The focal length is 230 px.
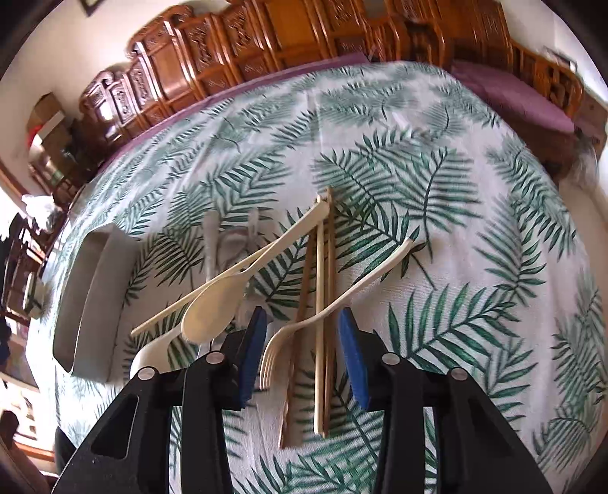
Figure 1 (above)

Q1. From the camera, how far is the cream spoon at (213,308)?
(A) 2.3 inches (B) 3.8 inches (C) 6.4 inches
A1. C

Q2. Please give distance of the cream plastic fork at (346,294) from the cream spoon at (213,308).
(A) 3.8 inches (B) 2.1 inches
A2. A

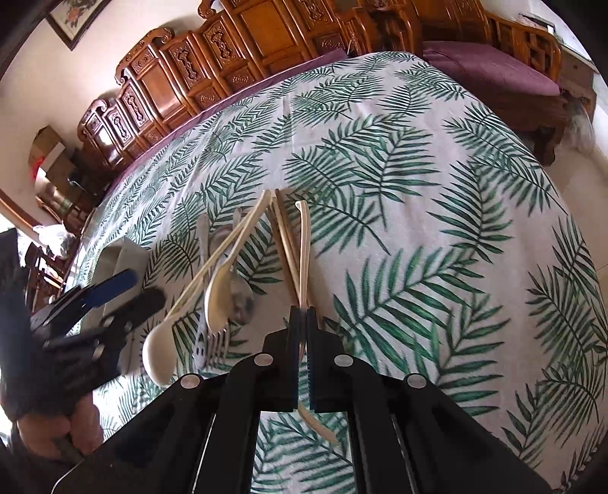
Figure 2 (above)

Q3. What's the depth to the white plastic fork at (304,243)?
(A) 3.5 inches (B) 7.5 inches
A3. B

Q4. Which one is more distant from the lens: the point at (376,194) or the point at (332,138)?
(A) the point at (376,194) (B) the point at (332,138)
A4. B

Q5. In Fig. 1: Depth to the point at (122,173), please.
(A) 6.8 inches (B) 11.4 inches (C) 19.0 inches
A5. C

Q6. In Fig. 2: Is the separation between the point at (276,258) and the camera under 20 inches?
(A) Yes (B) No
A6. A

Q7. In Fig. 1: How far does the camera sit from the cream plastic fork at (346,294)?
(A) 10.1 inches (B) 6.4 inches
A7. B

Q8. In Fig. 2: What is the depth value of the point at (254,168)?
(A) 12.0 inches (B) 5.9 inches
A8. A

